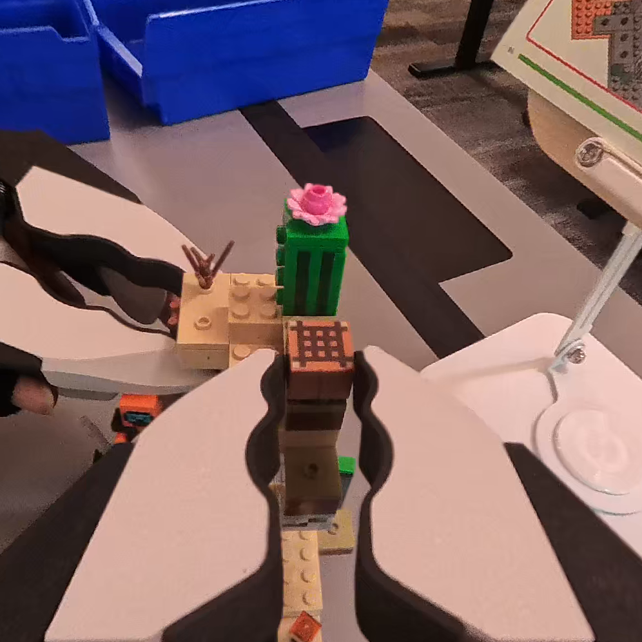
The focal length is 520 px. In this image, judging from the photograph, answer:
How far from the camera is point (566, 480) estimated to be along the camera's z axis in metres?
0.320

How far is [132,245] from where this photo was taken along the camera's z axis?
0.628 ft

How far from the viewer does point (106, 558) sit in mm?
69

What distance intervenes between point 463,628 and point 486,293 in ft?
1.328

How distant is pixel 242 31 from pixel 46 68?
181mm

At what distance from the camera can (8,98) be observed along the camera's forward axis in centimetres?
47.0

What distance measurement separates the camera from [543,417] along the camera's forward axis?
35.0 cm

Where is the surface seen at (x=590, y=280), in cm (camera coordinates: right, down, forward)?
(23.8, -3.2, 46.7)

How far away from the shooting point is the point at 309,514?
14.9 cm

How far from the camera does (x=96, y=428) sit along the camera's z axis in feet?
0.981

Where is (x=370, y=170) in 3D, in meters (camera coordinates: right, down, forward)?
(0.051, -0.146, 0.549)

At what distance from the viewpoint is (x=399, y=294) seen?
1.416ft

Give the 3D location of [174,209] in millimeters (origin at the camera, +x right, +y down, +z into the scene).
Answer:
(-129, -93, 475)

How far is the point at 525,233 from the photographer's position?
0.506m
